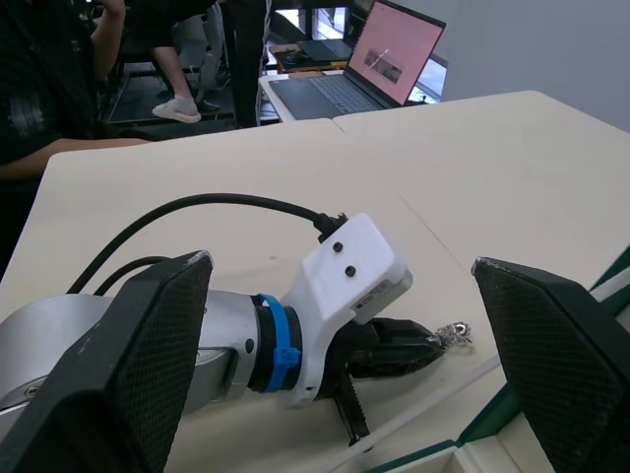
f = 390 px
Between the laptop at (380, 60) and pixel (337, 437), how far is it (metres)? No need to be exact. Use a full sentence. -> A string stretched from pixel (337, 437) to the laptop at (380, 60) would measure 1.00 metres.
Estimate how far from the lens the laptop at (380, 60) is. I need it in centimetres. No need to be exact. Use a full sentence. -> The laptop at (380, 60) appears at a camera distance of 102 centimetres.
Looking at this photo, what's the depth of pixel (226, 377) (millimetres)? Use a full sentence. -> Measured from the camera, pixel (226, 377) is 196 millimetres away.
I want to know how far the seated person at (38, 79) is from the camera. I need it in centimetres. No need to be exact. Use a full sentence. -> The seated person at (38, 79) appears at a camera distance of 75 centimetres.
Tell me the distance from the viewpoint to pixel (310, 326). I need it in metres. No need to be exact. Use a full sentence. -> Pixel (310, 326) appears at a camera distance of 0.20 metres.
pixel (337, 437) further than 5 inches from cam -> Yep.
